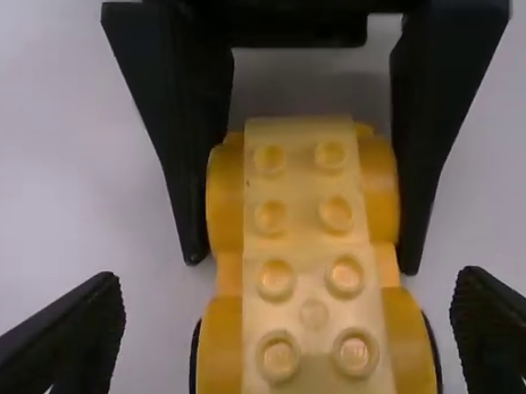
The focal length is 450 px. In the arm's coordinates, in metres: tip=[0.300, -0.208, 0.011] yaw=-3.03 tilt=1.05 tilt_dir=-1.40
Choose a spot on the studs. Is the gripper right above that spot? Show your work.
Studs: pixel (277, 279)
Going straight down, the gripper lands at: (293, 304)
Error right in the picture ~ -0.003 m
Error up in the picture ~ 0.006 m
Picture right, in the arm's axes = (cos(yaw), sin(yaw)) = (cos(-3.03), sin(-3.03)) = (-0.994, -0.111)
Picture up, in the arm's axes = (-sin(yaw), cos(yaw)) = (0.111, -0.994)
Move = error right * picture right + error up * picture up = -0.003 * (-0.994, -0.111) + 0.006 * (0.111, -0.994) = (0.004, -0.006) m
New position = tip + move = (0.300, -0.208) + (0.004, -0.006) = (0.304, -0.214) m
Length of the move = sqrt(0.004**2 + (-0.006)**2) = 0.007 m
Lined up (within 0.02 m)? 0.007 < 0.02, so yes
